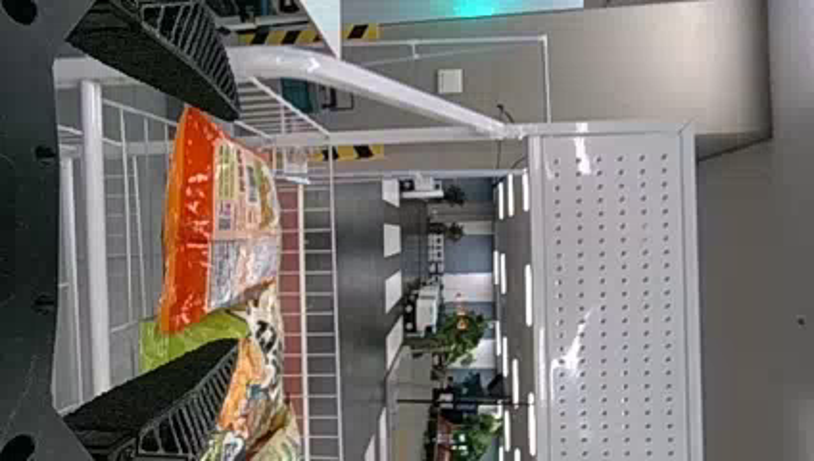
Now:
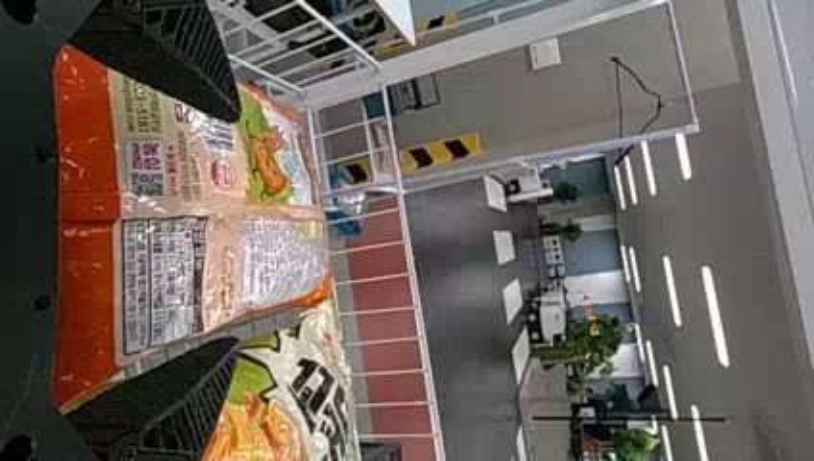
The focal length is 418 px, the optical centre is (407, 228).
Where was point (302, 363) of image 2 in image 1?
[259, 323]
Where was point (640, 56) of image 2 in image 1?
[522, 102]
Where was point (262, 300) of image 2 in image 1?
[253, 282]
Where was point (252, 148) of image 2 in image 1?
[260, 197]
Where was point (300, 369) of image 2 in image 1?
[258, 327]
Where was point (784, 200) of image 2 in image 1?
[532, 257]
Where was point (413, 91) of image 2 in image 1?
[330, 91]
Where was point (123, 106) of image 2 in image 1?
[220, 185]
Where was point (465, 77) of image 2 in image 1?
hidden
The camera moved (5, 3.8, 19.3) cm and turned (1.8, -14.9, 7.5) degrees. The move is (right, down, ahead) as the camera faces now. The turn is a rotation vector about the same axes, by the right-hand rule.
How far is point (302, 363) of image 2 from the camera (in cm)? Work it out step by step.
In image 1: (259, 323)
Lens distortion: small
Without the rotation = (259, 323) rotated by (-1.8, 14.9, -7.5) degrees = (386, 343)
Disparity in x = 386 - 302 = 84 px
Pixels from centre = 386 - 407 = -21 px
Depth = (focal length × move right - pixels from centre × move ahead) / disparity = (418 × 5 - (-21) × 19.3) / 84 = (2090 - (-405.3)) / 84 = 2495.3 / 84 = 29.7 cm
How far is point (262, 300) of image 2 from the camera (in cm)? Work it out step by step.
In image 1: (253, 282)
Lens distortion: small
Without the rotation = (253, 282) rotated by (-1.8, 14.9, -7.5) degrees = (376, 304)
Disparity in x = 376 - 262 = 114 px
Pixels from centre = 376 - 407 = -31 px
Depth = (focal length × move right - pixels from centre × move ahead) / disparity = (418 × 5 - (-31) × 19.3) / 114 = (2090 - (-598.3)) / 114 = 2688.3 / 114 = 23.6 cm
